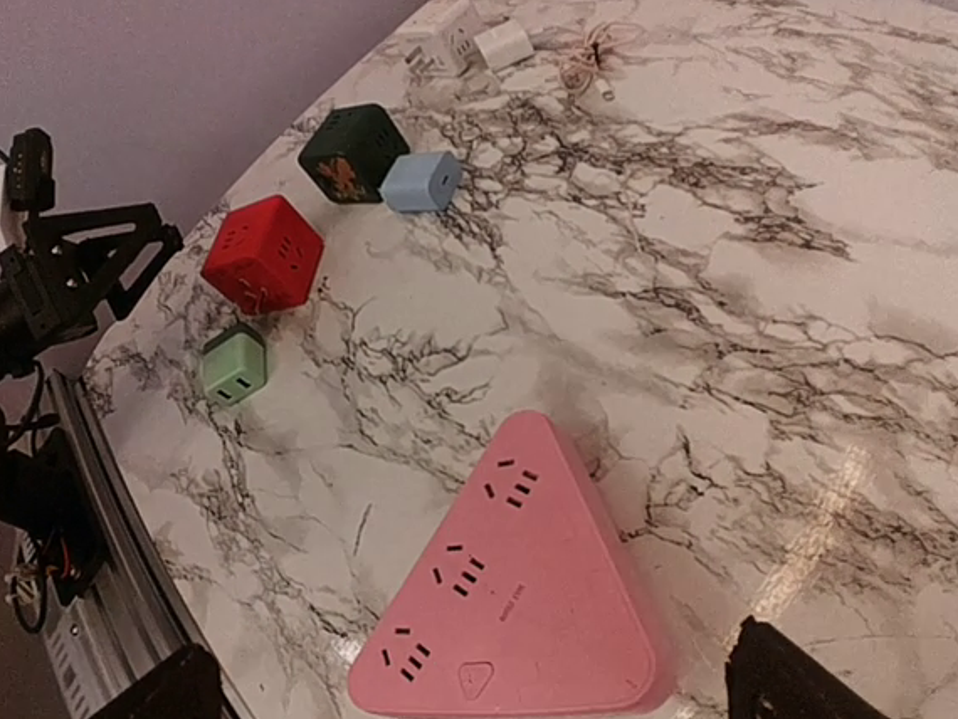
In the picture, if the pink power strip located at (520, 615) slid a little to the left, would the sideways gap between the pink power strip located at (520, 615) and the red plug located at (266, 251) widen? No
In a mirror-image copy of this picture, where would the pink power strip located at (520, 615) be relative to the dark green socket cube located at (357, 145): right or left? Left
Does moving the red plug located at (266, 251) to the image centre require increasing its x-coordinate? Yes
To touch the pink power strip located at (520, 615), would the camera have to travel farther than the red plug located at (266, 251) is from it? No
